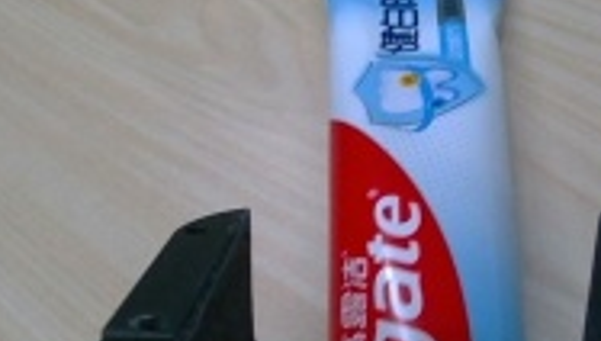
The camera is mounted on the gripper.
(1) At what distance from the camera does pixel (59, 226) appear? Round it.
Solution: 20 centimetres
(2) What depth would a depth sensor at the camera report for pixel (233, 239)? Round it.
Solution: 9 centimetres
(3) Pixel (98, 110) and pixel (393, 239): which of them is farther from the lens?
Solution: pixel (98, 110)
(4) What's the range from the camera to pixel (123, 265)? Round it.
Solution: 19 centimetres
(5) What's the z-distance of pixel (361, 104) from the camera? Round it.
Solution: 17 centimetres
(6) quick q: pixel (573, 236) under 8.8 centimetres from the cam?
Solution: no
(7) How far apart, point to point, are pixel (233, 239) and pixel (59, 226)? Round it.
Solution: 12 centimetres
